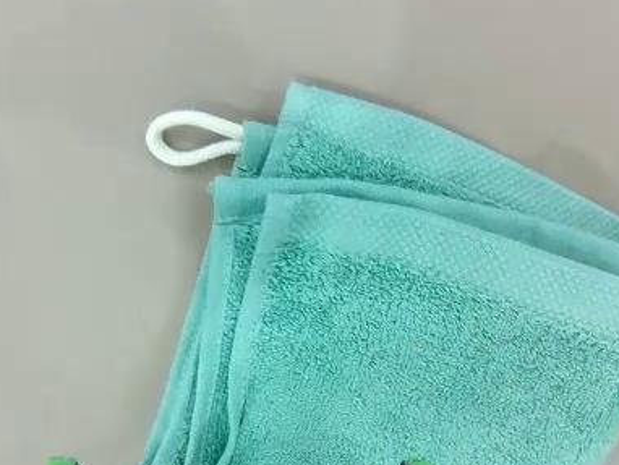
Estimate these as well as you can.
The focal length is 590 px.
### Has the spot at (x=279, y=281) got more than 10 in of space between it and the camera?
No.

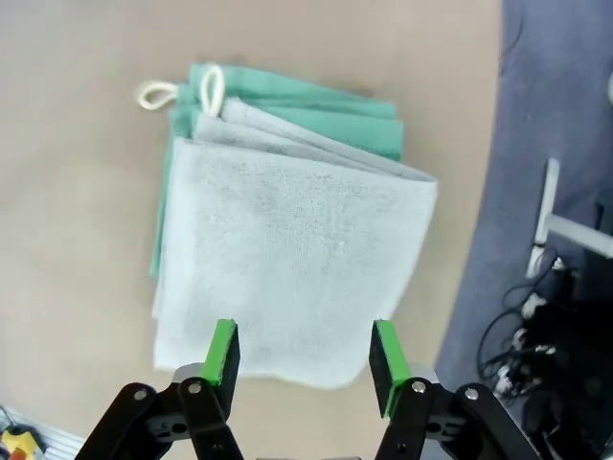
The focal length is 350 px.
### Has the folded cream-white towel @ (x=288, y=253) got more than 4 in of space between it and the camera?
Yes.

